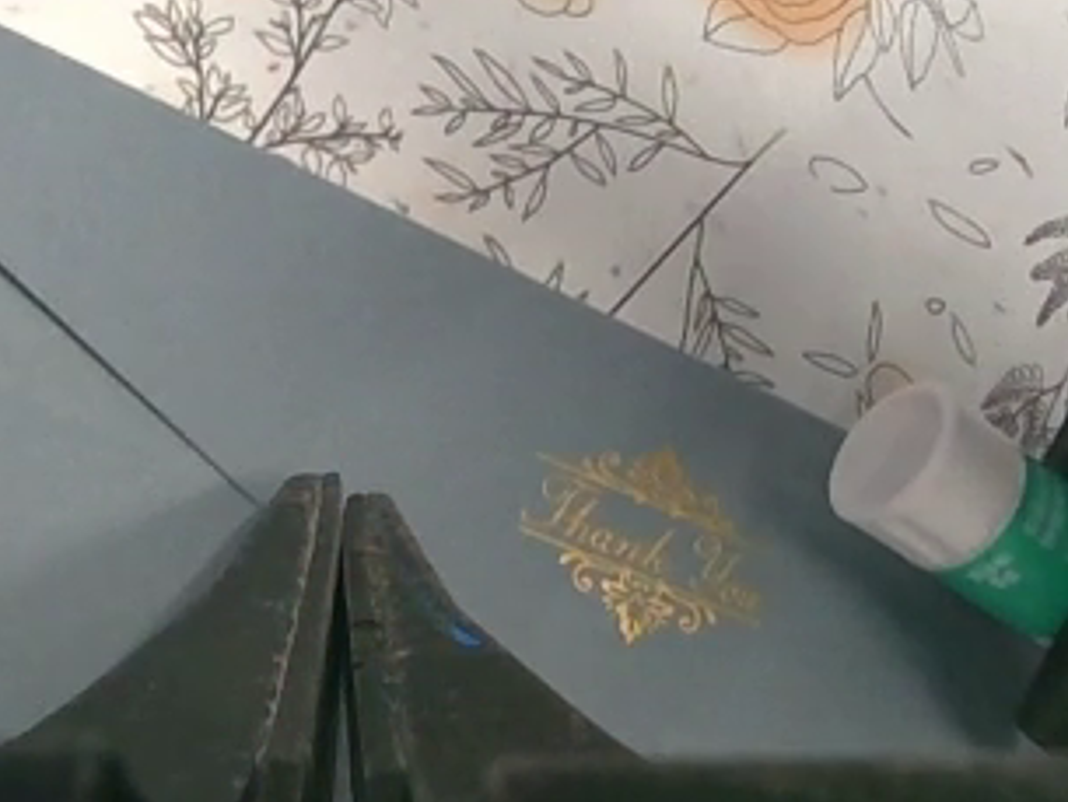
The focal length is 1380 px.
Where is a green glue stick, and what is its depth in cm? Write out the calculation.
Position in the image: (929, 478)
Edge pixels: (929, 570), (1011, 444)
Apparent size = sqrt((1011 - 929)^2 + (570 - 444)^2) = 150 px
Real size: about 1.8 cm
Depth = focal length * real size / apparent size = 1380 * 1.8 / 150 = 16.6 cm
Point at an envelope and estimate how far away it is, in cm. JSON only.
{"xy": [19, 330], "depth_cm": 14.5}
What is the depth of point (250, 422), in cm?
15.3
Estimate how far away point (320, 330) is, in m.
0.16
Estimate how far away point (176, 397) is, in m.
0.15
